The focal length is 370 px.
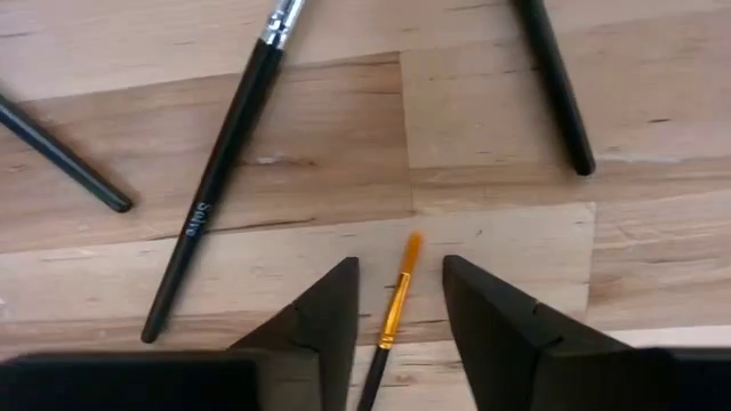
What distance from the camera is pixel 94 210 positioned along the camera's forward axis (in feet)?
0.348

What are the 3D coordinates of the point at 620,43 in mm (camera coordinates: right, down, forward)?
(56, -37, 83)

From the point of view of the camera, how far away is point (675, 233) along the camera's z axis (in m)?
0.098

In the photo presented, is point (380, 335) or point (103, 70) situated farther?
point (380, 335)

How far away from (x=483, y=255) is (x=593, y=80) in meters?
0.051

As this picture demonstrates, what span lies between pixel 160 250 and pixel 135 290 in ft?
0.060

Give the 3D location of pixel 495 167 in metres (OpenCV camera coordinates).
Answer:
(0.031, -0.010, 0.095)

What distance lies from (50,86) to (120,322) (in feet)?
0.242

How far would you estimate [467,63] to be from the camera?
8.6 centimetres

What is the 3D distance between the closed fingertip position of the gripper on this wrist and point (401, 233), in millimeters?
13

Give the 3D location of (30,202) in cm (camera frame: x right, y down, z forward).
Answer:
(-10.0, -0.1, 10.6)

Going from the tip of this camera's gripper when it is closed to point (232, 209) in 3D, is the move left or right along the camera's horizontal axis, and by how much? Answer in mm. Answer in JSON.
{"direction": "left", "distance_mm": 50}

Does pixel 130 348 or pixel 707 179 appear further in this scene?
pixel 130 348

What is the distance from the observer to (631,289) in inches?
4.14

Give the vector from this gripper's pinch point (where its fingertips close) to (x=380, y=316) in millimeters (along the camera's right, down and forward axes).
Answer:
(-8, 15, 4)

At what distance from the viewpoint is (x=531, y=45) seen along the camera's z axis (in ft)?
0.276

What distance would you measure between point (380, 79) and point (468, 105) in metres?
0.022

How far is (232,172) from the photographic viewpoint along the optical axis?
3.92 inches

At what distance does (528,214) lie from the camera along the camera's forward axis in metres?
0.099

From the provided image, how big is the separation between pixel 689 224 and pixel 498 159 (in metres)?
0.055

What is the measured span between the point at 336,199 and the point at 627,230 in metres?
0.079

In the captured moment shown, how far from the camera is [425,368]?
12.0 centimetres

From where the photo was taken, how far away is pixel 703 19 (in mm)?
80

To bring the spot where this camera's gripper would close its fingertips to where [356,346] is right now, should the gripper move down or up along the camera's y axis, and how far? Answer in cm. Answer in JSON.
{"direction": "down", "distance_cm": 2.6}
